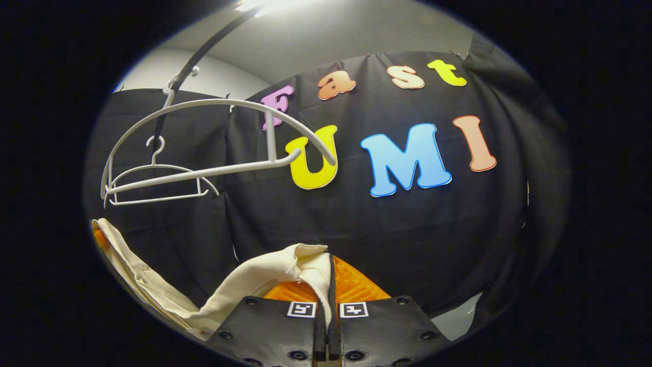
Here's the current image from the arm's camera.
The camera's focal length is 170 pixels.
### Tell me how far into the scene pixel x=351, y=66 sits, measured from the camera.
Approx. 71.1 cm.

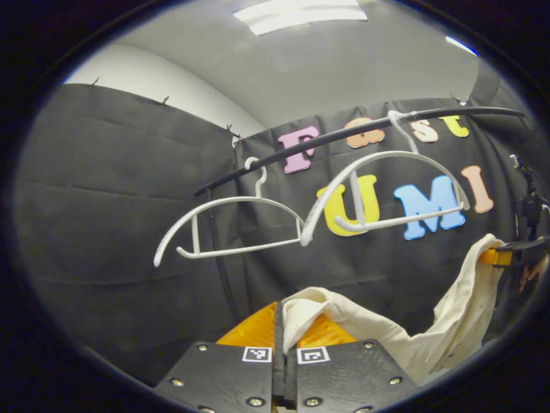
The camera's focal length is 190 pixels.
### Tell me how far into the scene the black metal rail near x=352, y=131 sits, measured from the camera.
Approx. 26.2 cm.

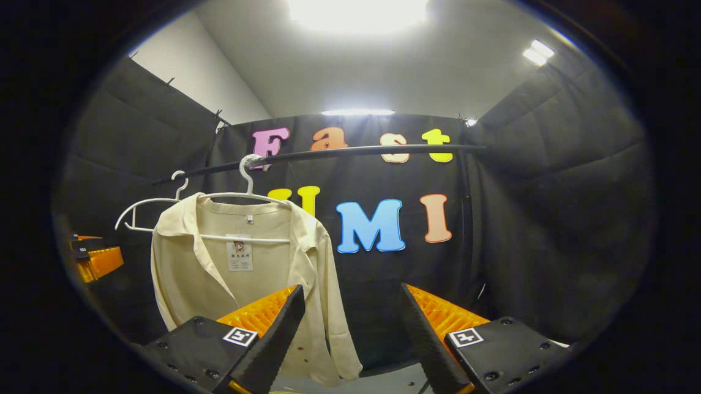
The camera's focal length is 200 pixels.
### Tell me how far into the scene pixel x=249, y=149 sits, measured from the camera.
Approx. 115.8 cm.

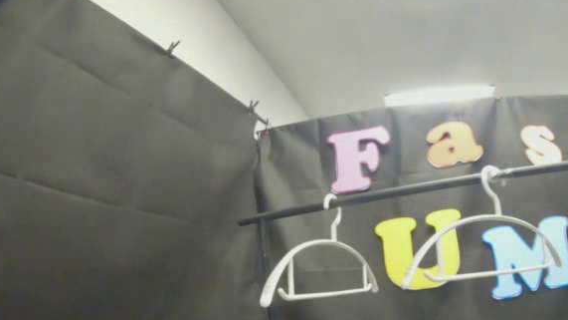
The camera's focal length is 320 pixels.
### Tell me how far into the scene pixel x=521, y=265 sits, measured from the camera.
Approx. 80.3 cm.

